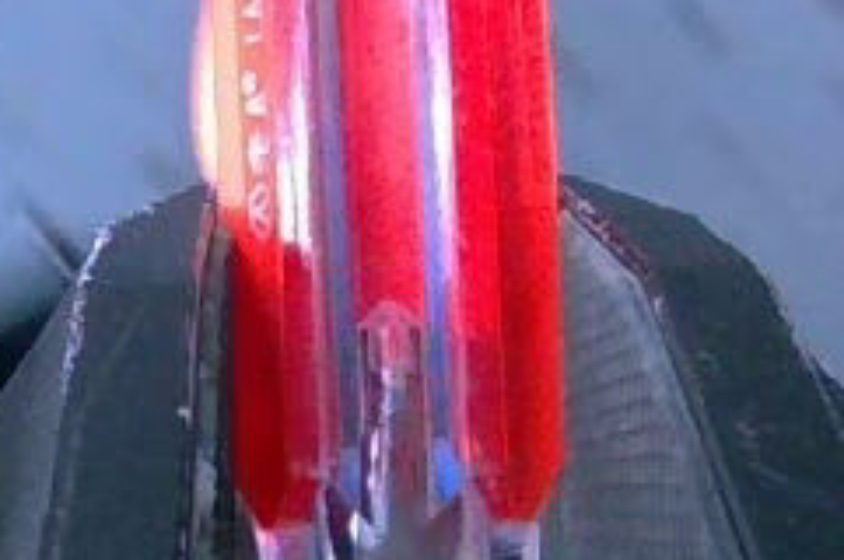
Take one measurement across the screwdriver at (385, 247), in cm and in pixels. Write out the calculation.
True span ≈ 2.2 cm
Edge pixels: (234, 256), (559, 237)
Apparent span = sqrt((559 - 234)^2 + (256 - 237)^2) = 326 px
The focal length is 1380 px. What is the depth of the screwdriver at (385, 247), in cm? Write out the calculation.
Distance from the camera = focal length * true span / apparent span = 1380 * 2.2 / 326 = 9.3 cm
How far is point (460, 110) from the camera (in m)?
0.089
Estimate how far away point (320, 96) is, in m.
0.090
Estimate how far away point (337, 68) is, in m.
0.090
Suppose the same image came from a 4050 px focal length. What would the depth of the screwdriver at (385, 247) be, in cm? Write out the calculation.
Distance from the camera = focal length * true span / apparent span = 4050 * 2.2 / 326 = 27.3 cm
